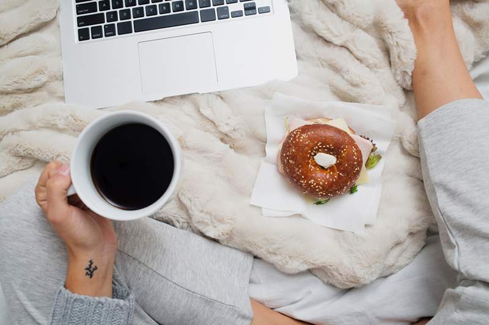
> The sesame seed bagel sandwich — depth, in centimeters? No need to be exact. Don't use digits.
sixty-seven centimetres
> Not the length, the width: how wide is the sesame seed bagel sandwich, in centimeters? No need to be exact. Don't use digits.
eleven centimetres
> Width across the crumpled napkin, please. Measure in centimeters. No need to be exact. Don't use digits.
seventeen centimetres
